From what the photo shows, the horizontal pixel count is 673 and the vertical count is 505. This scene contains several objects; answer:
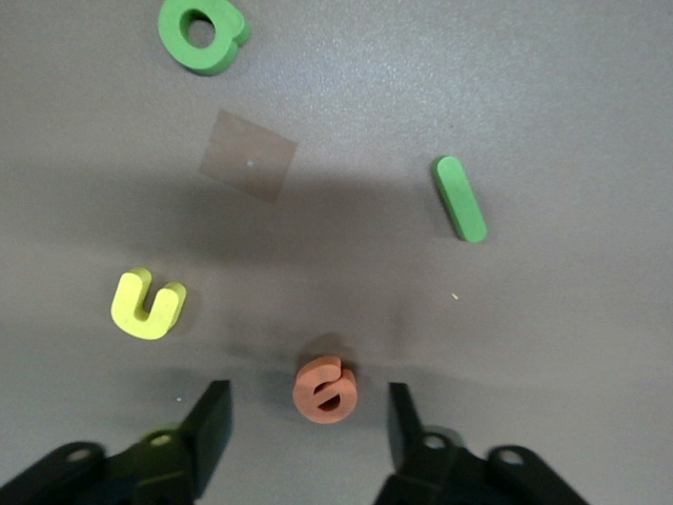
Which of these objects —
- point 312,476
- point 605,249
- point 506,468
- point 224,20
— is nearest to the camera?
point 506,468

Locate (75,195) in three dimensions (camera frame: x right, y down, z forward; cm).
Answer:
(-9.8, -2.2, 14.9)

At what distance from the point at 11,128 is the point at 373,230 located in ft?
0.442

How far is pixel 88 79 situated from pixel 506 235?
0.158m

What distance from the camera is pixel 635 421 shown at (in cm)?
16.9

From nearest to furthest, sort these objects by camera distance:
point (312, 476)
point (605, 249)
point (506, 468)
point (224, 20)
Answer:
point (506, 468) → point (224, 20) → point (605, 249) → point (312, 476)

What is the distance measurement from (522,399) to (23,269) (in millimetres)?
206

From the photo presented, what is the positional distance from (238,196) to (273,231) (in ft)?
0.060

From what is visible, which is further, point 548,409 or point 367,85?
point 548,409

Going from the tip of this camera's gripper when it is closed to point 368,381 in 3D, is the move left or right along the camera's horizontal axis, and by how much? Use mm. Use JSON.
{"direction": "right", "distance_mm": 23}

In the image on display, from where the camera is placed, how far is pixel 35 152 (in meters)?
0.146

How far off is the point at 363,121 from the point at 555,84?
0.067 m

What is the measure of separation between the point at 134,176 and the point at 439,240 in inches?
4.50

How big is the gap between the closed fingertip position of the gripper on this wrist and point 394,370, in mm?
36

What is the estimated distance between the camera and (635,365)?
163 mm

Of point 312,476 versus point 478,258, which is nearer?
point 478,258

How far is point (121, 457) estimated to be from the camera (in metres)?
0.114

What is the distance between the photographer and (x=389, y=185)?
14.7 cm

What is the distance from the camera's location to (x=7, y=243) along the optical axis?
0.506ft

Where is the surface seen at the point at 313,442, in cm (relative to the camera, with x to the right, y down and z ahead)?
(-1.1, 8.1, 17.4)

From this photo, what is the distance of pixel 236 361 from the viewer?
0.165 metres

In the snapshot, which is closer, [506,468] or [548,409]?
[506,468]

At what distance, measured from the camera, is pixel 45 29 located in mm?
136

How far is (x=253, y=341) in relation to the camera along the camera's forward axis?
16.3 cm

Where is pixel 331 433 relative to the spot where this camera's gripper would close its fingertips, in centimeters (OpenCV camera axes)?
(0.8, 1.7, 0.9)

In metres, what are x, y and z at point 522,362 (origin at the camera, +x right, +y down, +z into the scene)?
(0.074, 0.044, 0.163)

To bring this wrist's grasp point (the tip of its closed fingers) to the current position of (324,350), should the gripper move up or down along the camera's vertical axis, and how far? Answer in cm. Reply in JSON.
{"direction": "up", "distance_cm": 2.1}
